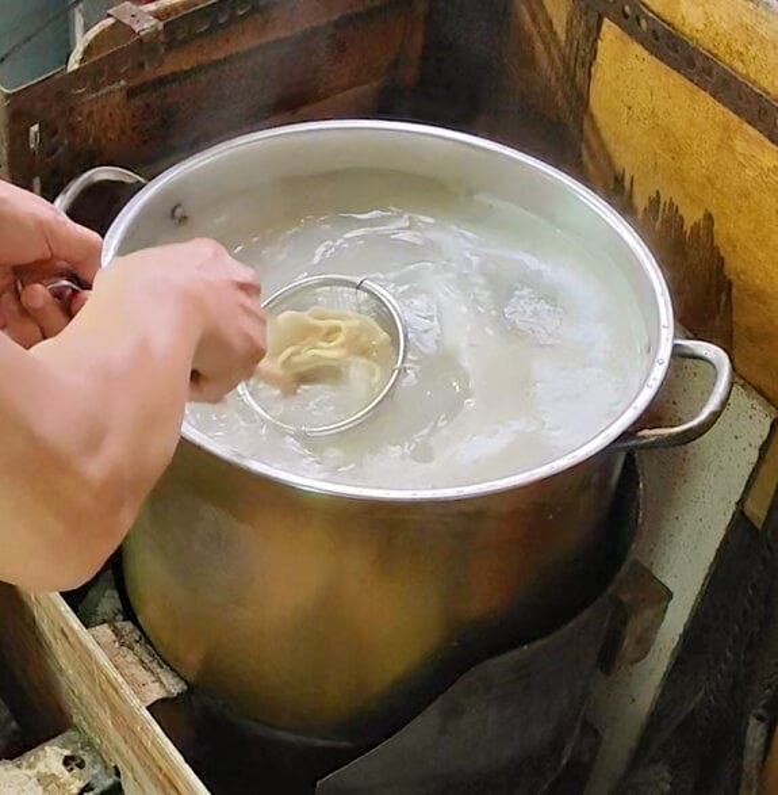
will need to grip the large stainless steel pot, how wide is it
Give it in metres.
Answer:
0.47 m
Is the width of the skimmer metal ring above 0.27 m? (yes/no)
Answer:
no
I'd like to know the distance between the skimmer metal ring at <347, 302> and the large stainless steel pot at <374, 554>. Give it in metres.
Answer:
0.29 m
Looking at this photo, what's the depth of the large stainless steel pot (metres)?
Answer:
1.43 m
